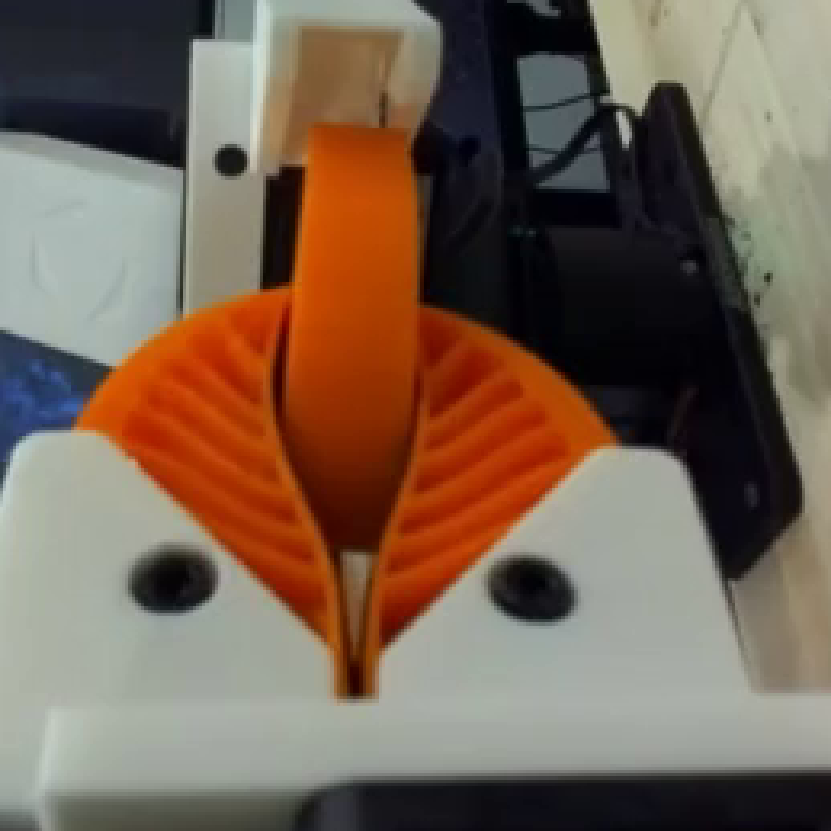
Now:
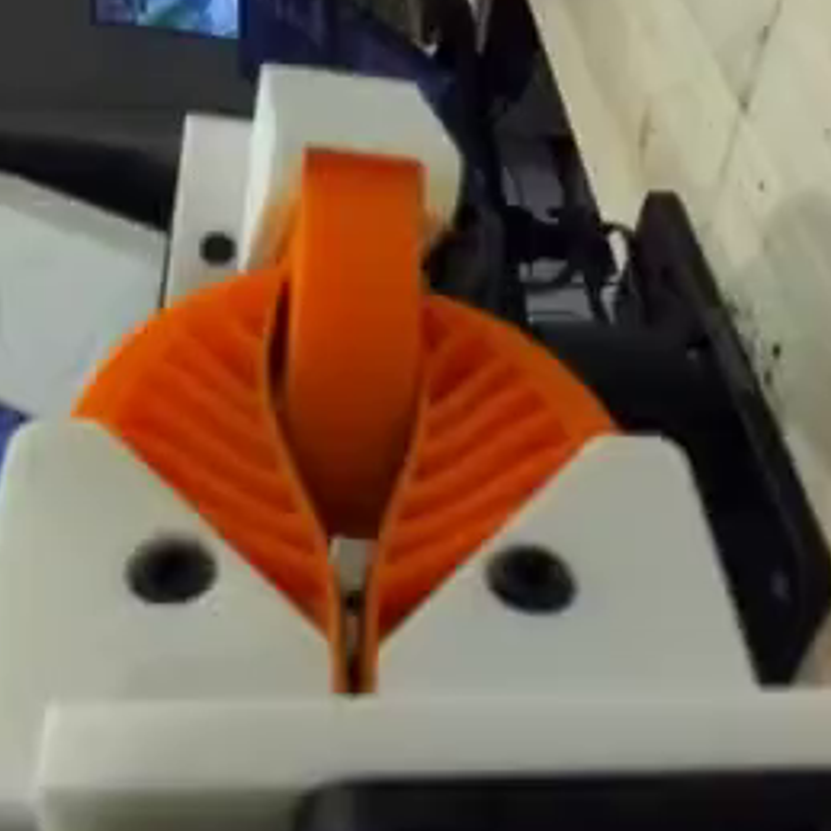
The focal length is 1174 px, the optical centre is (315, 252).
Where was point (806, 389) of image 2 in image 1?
[791, 319]
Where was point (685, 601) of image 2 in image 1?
on the gripper
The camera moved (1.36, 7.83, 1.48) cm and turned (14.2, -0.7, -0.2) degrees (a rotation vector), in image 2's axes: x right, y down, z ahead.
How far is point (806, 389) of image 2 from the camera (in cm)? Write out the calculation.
In image 1: (791, 319)
Lens distortion: small
With the camera's turn undone = (791, 319) rotated by (-14.2, 0.7, 0.2) degrees = (830, 624)
Shift in y = 624 - 389 = 235 px
Pixels from centre = 624 - 252 = 372 px
Depth = (focal length × move down - pixels from centre × move ahead) / shift = (1174 × 7.83 - 372 × 1.48) / 235 = (9192.42 - 550.56) / 235 = 8641.86 / 235 = 36.8 cm
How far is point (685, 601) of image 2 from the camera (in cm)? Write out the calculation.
In image 1: it moves with the camera, so can't triangulate
Depth by eye ≈ 12.9 cm
